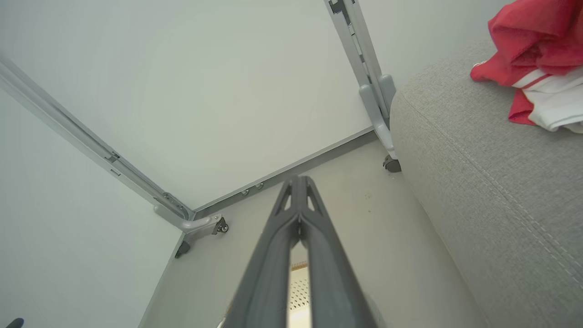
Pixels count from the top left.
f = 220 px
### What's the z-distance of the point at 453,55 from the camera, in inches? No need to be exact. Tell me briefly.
The depth is 15 inches.

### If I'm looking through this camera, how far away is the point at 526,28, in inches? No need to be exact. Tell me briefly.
Its depth is about 7 inches.

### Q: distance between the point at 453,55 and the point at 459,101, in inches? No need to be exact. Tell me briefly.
It's about 5 inches.

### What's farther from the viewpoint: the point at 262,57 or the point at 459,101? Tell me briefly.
I think the point at 262,57.

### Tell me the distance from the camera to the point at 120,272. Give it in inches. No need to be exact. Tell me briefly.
Around 29 inches.

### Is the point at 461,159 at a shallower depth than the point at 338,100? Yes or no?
Yes

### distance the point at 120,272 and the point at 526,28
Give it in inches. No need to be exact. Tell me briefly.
About 42 inches apart.

